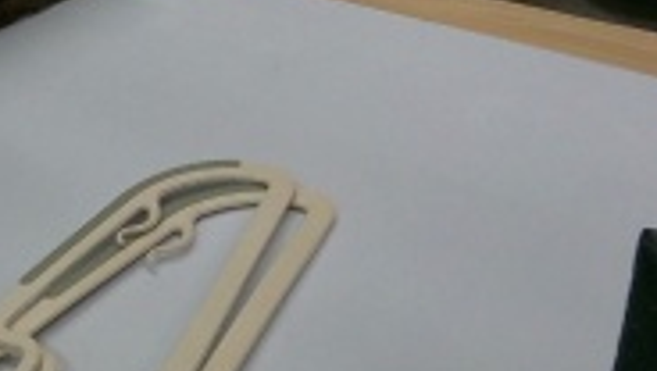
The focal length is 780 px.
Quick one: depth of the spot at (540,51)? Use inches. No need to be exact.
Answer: 19
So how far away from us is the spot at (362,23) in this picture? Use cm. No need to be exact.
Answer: 51
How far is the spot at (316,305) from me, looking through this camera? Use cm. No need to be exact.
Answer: 31
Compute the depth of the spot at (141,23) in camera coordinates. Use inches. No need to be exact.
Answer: 20
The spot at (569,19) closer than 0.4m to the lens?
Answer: no
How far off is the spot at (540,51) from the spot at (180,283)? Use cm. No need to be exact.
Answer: 27
